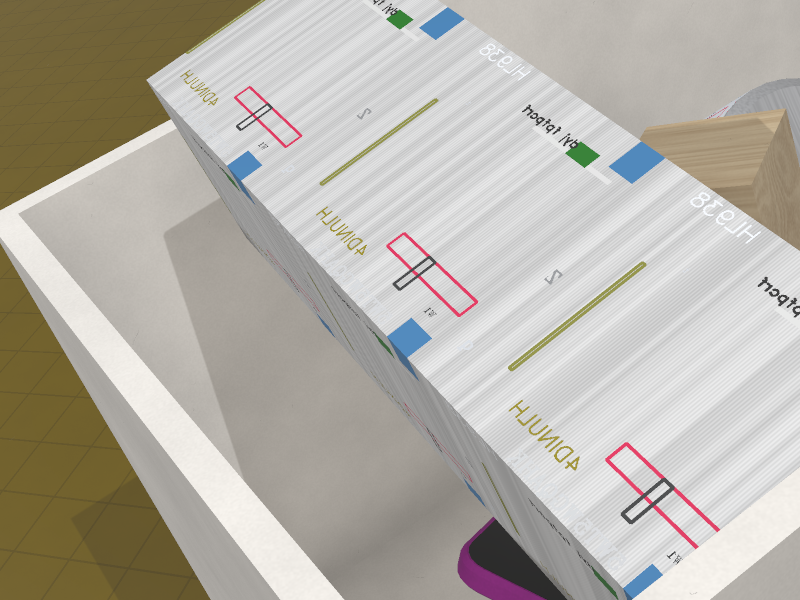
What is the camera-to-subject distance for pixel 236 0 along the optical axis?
43.65 inches

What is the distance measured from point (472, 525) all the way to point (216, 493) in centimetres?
28.1

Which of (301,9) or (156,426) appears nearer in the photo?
(156,426)

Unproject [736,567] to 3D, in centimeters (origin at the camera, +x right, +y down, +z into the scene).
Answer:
(5.4, 4.3, 18.4)

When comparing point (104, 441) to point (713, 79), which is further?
point (104, 441)

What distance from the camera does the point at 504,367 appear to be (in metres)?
0.231

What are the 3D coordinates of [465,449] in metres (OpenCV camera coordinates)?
(0.015, 0.033, 0.255)

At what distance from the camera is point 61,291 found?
31.3cm

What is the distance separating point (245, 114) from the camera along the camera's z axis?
0.301 metres

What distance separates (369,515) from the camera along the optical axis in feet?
1.612

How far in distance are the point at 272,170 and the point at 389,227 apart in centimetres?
4.0

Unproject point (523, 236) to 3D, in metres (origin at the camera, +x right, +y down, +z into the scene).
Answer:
(0.027, -0.014, 0.250)

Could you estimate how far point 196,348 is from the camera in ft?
1.353

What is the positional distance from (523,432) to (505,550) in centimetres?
11.2

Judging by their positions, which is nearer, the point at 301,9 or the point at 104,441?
the point at 301,9

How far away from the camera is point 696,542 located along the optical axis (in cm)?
19.9

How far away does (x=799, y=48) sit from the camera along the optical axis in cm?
52.2

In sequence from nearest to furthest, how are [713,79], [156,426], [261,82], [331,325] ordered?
[156,426] → [261,82] → [331,325] → [713,79]

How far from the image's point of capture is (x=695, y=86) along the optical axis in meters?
0.496

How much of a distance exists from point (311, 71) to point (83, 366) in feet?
0.372

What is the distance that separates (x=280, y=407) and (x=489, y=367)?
222 mm

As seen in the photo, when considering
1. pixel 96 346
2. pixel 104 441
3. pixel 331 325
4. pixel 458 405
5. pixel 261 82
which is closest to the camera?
pixel 458 405

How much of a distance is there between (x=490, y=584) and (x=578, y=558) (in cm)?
9.9
